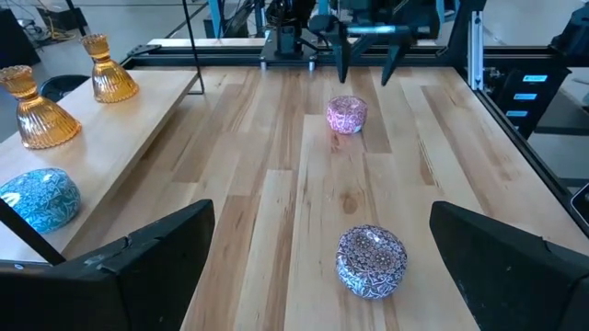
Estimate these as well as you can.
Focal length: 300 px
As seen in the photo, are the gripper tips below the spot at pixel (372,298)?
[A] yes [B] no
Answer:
B
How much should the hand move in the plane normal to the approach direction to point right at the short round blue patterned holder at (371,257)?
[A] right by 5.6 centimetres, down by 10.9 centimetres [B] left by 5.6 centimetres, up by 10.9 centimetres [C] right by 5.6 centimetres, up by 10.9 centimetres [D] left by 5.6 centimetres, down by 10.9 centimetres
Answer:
A
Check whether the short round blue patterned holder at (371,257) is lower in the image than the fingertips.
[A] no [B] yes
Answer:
B
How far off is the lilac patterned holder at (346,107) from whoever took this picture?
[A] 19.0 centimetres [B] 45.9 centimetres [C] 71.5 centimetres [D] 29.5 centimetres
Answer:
B
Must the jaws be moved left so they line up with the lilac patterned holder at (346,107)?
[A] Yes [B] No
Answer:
B
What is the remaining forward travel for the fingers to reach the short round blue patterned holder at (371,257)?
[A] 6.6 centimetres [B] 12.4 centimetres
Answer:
B
